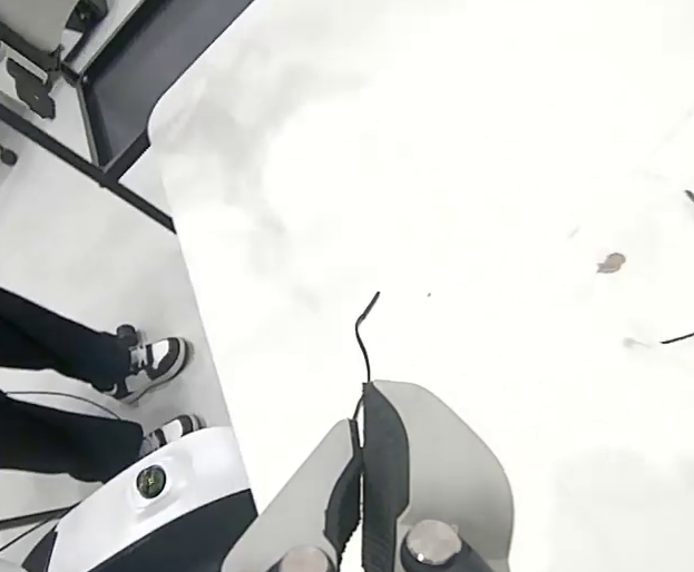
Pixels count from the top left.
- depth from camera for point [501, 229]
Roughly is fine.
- 31 centimetres
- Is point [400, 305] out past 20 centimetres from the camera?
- yes
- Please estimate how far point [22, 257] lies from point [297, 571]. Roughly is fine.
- 220 centimetres
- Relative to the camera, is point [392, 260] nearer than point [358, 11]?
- yes
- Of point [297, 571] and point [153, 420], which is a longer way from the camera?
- point [153, 420]
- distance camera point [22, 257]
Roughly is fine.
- 196 centimetres
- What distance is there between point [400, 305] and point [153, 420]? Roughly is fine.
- 115 centimetres
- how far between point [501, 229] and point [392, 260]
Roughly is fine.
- 7 centimetres
